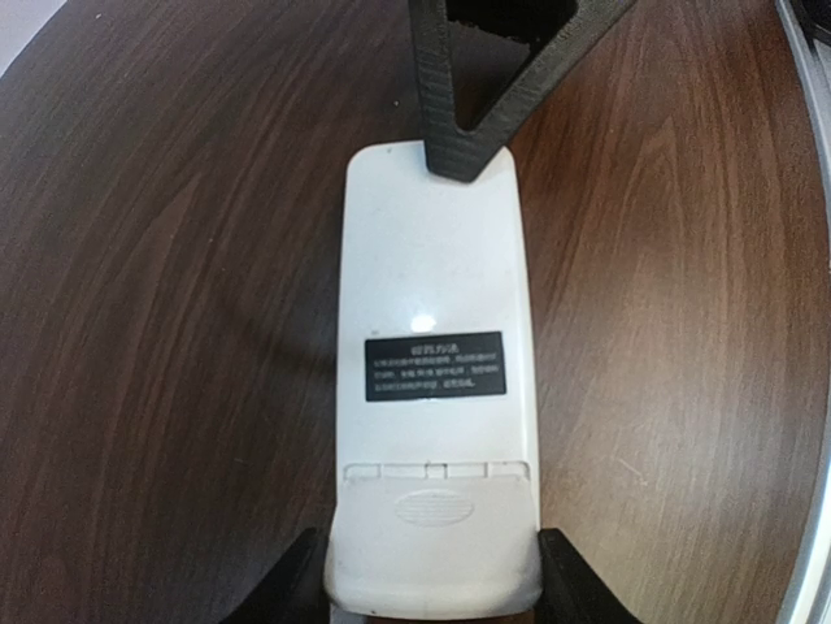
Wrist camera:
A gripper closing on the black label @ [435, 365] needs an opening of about 1.7 centimeters.
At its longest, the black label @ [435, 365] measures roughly 3.6 centimeters.
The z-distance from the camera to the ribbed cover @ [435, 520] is 9.5 centimeters.
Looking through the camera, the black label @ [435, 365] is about 11.3 centimeters away.
